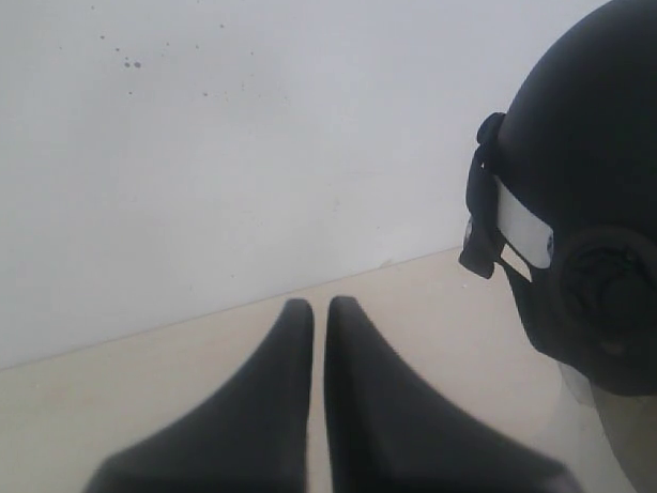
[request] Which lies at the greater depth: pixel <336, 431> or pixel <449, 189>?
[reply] pixel <449, 189>
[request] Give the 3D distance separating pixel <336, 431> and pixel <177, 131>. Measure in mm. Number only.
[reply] 529
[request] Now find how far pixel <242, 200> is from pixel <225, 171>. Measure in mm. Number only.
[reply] 44
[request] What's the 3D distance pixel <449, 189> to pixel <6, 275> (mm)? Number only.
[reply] 569
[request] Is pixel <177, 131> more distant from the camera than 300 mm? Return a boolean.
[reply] True
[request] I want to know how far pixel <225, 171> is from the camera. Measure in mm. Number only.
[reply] 617
